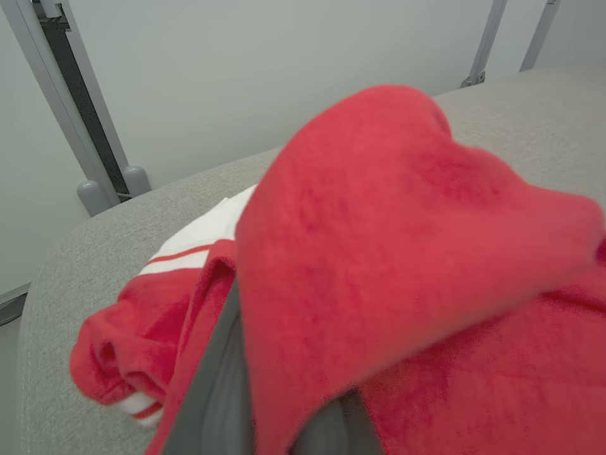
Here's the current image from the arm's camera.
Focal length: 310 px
### Give me the range from the camera to the spot at (x=594, y=162).
Options: 156 mm | 36 mm | 325 mm | 75 mm
325 mm

### Give me the range from the camera to the spot at (x=483, y=117).
Options: 413 mm | 289 mm
413 mm

### Give me the range from the camera to the spot at (x=393, y=26).
Options: 722 mm | 1452 mm | 2921 mm | 359 mm
722 mm

### Give me the range from the camera to the spot at (x=88, y=440).
Options: 239 mm | 386 mm | 147 mm | 626 mm
147 mm

